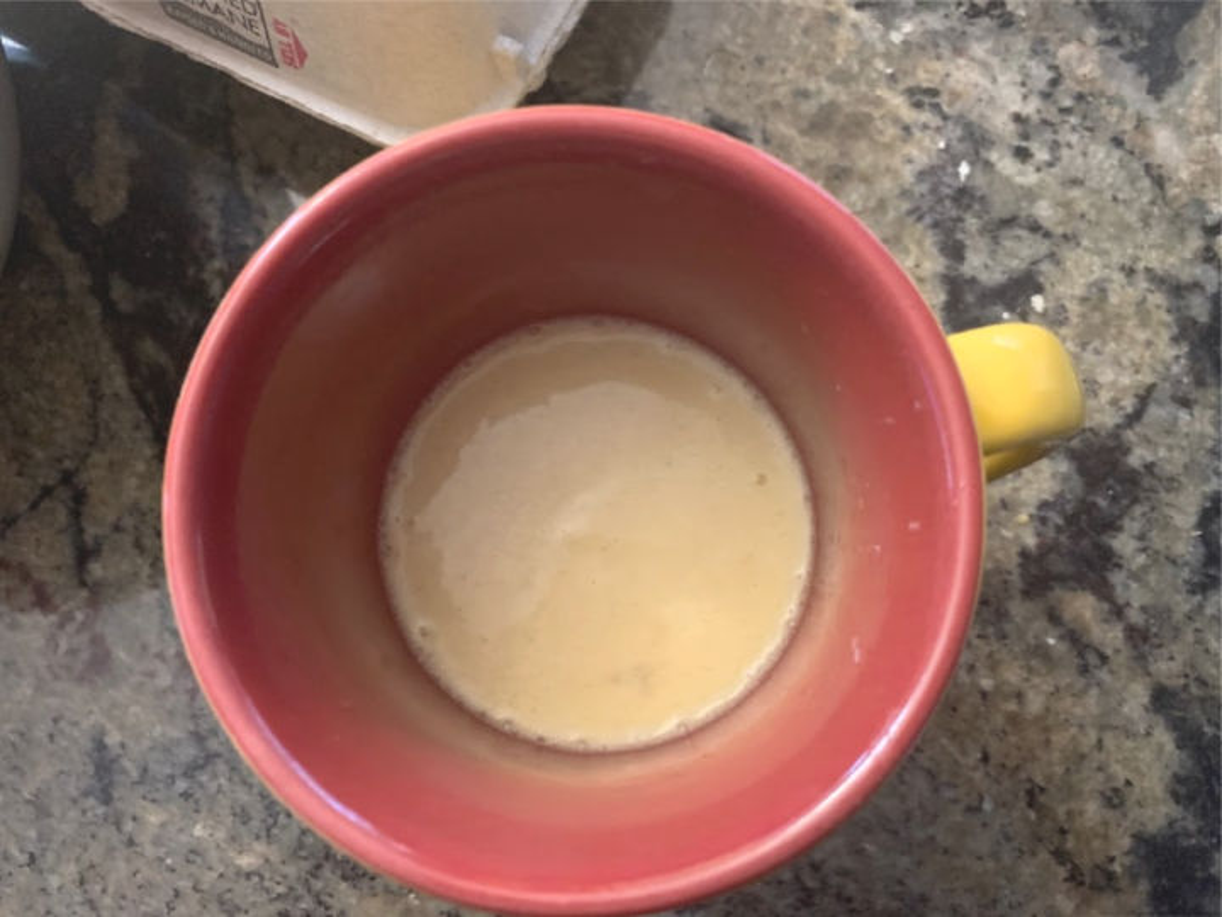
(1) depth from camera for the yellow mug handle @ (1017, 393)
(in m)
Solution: approx. 0.227 m
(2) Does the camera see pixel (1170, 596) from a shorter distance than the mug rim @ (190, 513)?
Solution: no
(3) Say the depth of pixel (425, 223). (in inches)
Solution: approx. 9.6 in
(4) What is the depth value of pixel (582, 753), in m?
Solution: approx. 0.258 m
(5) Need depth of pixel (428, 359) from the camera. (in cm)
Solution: approx. 27.3 cm
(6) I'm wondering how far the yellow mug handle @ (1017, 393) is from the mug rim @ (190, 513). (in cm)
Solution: approx. 9.6 cm
